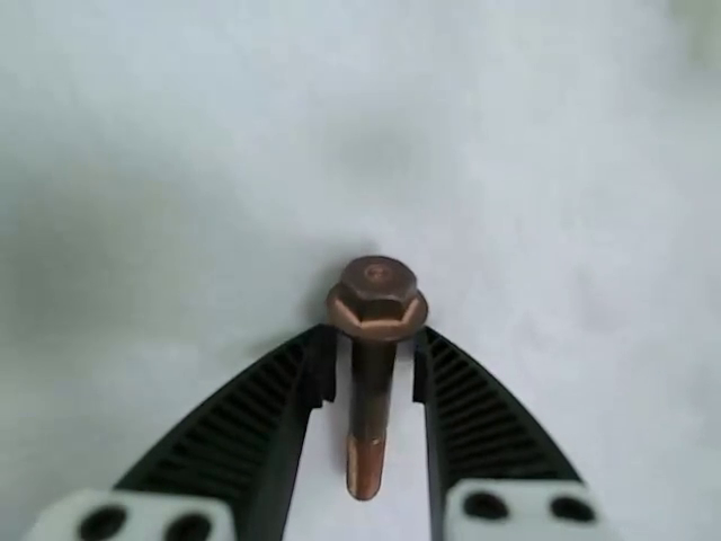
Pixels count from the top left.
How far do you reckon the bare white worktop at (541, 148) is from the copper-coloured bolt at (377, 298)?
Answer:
roughly 4.7 centimetres
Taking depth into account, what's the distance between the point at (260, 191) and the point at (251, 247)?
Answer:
roughly 1.4 centimetres
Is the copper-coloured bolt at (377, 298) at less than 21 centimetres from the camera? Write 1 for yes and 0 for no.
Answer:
1
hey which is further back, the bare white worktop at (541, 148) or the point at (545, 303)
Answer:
the point at (545, 303)
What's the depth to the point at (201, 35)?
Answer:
roughly 9.3 centimetres
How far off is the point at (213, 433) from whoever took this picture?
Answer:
roughly 9.4 centimetres
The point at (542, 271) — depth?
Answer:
roughly 12.3 centimetres
